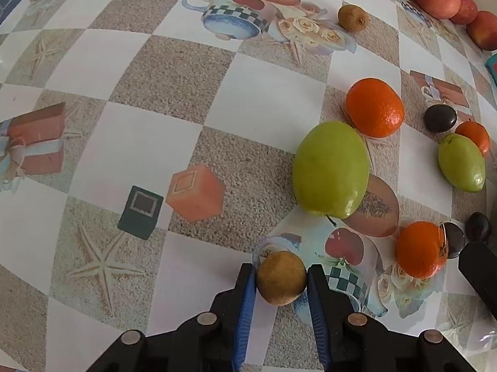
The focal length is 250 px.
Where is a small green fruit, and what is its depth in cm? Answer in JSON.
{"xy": [330, 165], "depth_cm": 11.3}
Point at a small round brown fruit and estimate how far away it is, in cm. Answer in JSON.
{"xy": [353, 18], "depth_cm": 16.2}
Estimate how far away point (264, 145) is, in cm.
14.2
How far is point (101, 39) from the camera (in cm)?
12.3
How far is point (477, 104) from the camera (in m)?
0.221
